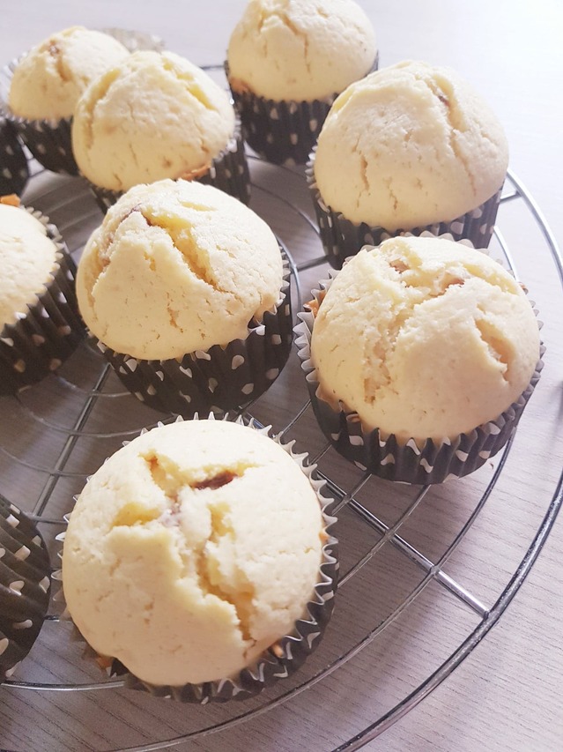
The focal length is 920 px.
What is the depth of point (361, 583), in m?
0.27
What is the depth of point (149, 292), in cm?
26.8
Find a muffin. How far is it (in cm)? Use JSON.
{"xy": [200, 561], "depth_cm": 22.0}
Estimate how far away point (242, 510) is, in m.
0.23
